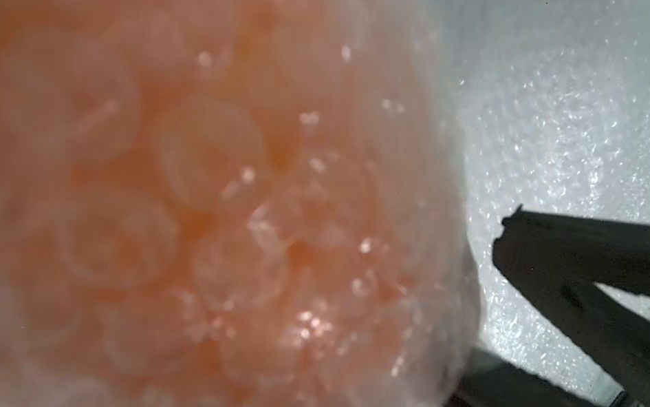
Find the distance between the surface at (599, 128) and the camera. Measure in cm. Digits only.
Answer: 26.6
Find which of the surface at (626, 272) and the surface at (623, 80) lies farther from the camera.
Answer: surface at (623, 80)
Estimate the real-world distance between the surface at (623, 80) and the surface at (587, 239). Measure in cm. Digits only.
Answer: 24.5
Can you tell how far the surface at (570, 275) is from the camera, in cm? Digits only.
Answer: 9.8
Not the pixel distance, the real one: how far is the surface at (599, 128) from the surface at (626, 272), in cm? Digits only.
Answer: 21.7
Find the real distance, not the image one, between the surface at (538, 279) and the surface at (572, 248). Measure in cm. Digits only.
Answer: 1.4
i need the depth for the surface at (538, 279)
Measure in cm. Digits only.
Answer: 10.6
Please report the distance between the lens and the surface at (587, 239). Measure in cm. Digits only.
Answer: 9.2
